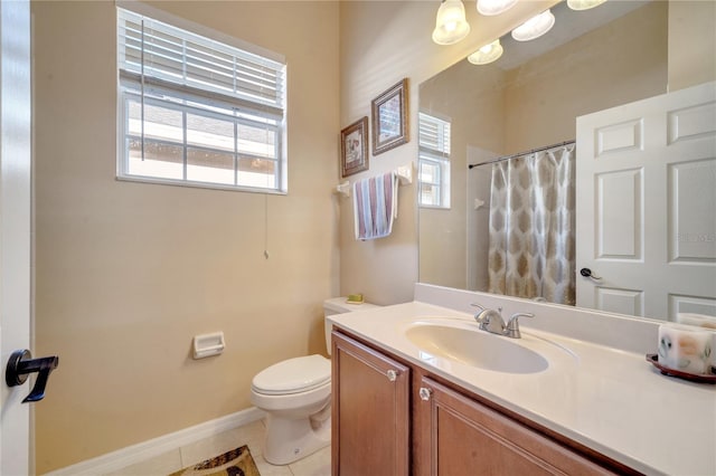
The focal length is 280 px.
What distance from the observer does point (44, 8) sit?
1.31 meters

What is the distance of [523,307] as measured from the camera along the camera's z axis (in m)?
1.06

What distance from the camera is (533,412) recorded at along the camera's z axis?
53 centimetres

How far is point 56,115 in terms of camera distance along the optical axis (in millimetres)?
1327

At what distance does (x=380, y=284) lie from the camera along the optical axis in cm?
177

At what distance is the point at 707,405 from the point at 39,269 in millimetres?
2279

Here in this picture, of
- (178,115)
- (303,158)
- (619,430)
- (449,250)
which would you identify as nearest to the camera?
(619,430)

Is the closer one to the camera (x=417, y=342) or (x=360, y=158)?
(x=417, y=342)

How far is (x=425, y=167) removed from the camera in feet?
4.90

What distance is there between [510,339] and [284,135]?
1.80 metres

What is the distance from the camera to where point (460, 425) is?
2.20 ft

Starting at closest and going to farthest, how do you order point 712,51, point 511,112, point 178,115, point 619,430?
point 619,430 < point 712,51 < point 511,112 < point 178,115

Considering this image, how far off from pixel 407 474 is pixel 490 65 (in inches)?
61.3

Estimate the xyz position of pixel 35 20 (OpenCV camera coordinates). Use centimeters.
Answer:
(-149, -100, 129)

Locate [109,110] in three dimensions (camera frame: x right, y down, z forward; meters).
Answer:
(-1.29, -0.66, 1.44)

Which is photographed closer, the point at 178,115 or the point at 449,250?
the point at 449,250

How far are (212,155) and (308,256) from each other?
90 cm

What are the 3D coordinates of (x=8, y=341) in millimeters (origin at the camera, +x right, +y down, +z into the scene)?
(-619, 183, 494)

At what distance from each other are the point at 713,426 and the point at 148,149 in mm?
2250

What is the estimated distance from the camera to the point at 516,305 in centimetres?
108

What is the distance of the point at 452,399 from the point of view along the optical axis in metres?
0.69

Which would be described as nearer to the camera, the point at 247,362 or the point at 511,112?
the point at 511,112

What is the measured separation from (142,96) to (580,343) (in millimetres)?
2315
